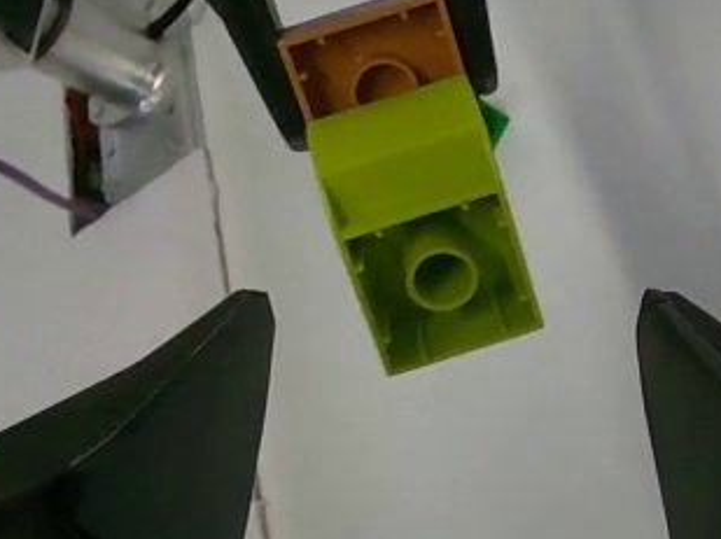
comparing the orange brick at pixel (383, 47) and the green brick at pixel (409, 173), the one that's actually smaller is the orange brick.
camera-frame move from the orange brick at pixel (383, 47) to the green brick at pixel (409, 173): 6 millimeters right, 25 millimeters down and 12 millimeters back
